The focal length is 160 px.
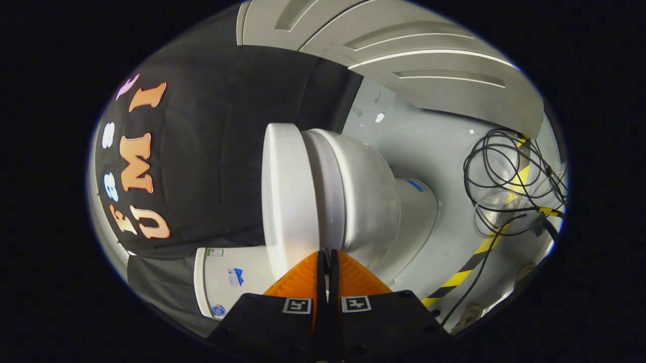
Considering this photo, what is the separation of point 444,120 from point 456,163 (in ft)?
0.571

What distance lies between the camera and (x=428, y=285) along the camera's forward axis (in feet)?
1.137

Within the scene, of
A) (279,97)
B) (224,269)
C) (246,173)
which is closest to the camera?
(224,269)

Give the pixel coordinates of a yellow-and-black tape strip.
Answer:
[469,262]

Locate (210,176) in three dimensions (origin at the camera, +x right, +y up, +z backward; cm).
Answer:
(-78.2, 6.3, -87.9)

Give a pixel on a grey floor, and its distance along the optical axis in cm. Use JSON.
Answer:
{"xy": [429, 146], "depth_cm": 46.7}

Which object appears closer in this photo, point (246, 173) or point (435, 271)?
point (435, 271)

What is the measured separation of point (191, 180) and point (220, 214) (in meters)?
0.383

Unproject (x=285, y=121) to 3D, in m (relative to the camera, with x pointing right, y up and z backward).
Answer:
(-0.289, 0.492, -1.010)

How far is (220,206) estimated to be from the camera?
1.012 meters

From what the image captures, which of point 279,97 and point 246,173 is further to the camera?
point 246,173

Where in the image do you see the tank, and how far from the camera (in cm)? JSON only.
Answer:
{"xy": [227, 282], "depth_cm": 33.6}

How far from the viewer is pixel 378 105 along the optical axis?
0.738 m

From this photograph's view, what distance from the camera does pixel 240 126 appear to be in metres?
0.857

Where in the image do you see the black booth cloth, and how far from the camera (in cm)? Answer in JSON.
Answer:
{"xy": [222, 151], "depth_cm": 86.0}

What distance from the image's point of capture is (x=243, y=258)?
1.488 ft

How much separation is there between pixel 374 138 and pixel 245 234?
1336 mm

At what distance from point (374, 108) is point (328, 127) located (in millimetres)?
509

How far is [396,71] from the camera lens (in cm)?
22.8

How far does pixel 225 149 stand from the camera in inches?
34.17

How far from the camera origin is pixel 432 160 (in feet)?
1.488

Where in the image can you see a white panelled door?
(429, 65)
